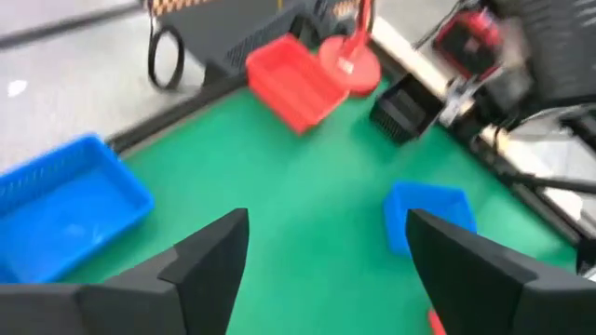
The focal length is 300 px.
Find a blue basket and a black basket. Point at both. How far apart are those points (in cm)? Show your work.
Blue basket: pixel (75, 199), depth ≈ 35.3 cm
Black basket: pixel (408, 107), depth ≈ 65.1 cm
Offset in the image plane ≈ 52.7 cm
Depth offset = 65.1 − 35.3 = 29.8 cm
Distance = √(offset in the image plane² + depth offset²) = √(52.7² + 29.8²) = 60.5 cm
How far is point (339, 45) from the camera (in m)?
0.642
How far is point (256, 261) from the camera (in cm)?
40.3
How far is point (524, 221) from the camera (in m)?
0.635
